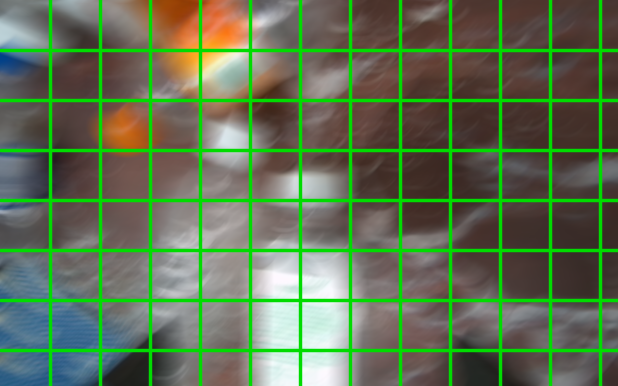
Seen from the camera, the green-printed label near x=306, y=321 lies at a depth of 16.8 cm.
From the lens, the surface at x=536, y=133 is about 17.0 cm away.
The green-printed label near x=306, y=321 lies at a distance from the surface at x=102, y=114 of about 22.3 cm.
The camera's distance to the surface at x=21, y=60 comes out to 20.8 cm.
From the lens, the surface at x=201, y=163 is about 21.9 cm away.
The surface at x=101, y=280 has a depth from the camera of 24.4 cm.
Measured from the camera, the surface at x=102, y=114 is 23.2 cm away.
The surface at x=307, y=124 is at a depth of 19.8 cm.
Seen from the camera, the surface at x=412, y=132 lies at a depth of 18.4 cm.
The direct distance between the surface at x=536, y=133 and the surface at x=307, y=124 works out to 14.0 cm.
